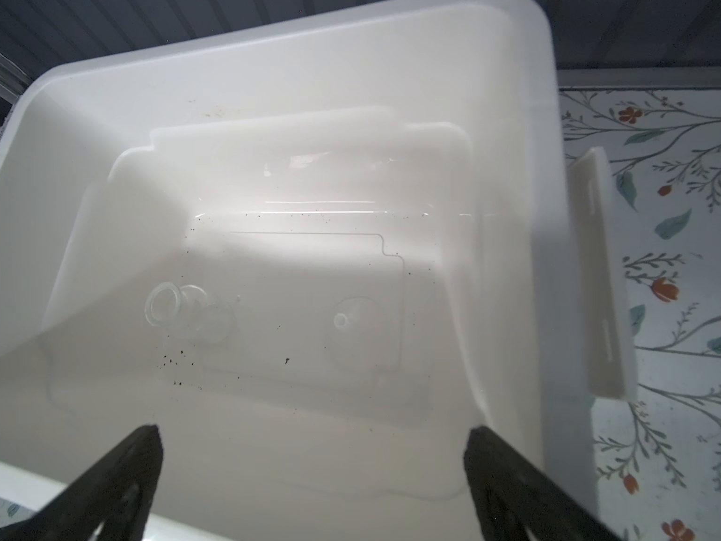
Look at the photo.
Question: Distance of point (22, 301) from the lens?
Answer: 18.9 centimeters

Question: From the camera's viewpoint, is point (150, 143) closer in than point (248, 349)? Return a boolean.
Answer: true

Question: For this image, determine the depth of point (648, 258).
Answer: 27.9 centimeters

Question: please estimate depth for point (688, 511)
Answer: 23.6 centimeters

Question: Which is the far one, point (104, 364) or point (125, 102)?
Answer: point (104, 364)

